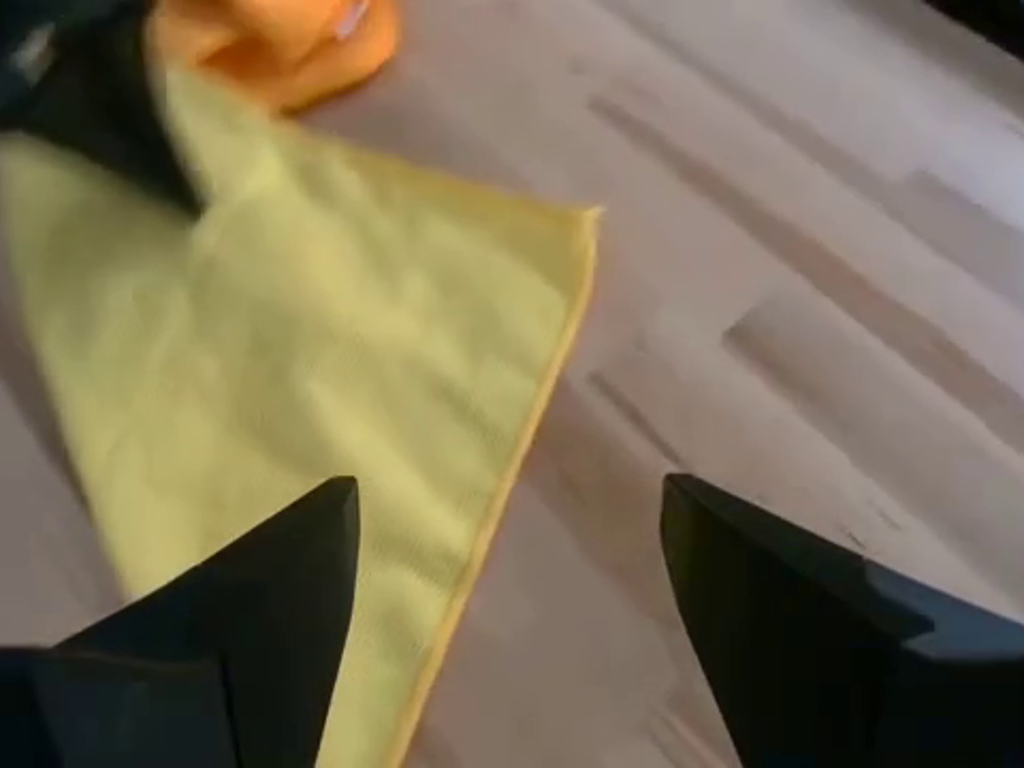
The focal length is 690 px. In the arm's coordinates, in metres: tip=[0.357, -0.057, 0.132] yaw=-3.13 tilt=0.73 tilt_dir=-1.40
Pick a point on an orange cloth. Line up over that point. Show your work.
Orange cloth: pixel (295, 50)
Where the gripper would land: (535, 581)
Gap right in the image ~ -0.097 m
Gap up in the image ~ 0.227 m
Image right, in the arm's axes = (cos(yaw), sin(yaw)) = (cos(-3.13), sin(-3.13)) = (-1.000, -0.012)
Image up, in the arm's axes = (-sin(yaw), cos(yaw)) = (0.012, -1.000)
Move = gap right * image right + gap up * image up = -0.097 * (-1.000, -0.012) + 0.227 * (0.012, -1.000) = (0.100, -0.226) m
Target = tip + move = (0.357, -0.057) + (0.100, -0.226) = (0.457, -0.283) m
Distance to move = sqrt(0.100**2 + (-0.226)**2) = 0.247 m
Already lined up (within 0.02 m)? 0.247 >= 0.02, so no
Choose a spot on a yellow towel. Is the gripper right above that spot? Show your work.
Yellow towel: pixel (314, 338)
Where the gripper would land: (535, 581)
Gap right in the image ~ -0.084 m
Gap up in the image ~ 0.094 m
Image right, in the arm's axes = (cos(yaw), sin(yaw)) = (cos(-3.13), sin(-3.13)) = (-1.000, -0.012)
Image up, in the arm's axes = (-sin(yaw), cos(yaw)) = (0.012, -1.000)
Move = gap right * image right + gap up * image up = -0.084 * (-1.000, -0.012) + 0.094 * (0.012, -1.000) = (0.085, -0.093) m
Target = tip + move = (0.357, -0.057) + (0.085, -0.093) = (0.442, -0.150) m
Distance to move = sqrt(0.085**2 + (-0.093)**2) = 0.126 m
Lined up (within 0.02 m)? 0.126 >= 0.02, so no
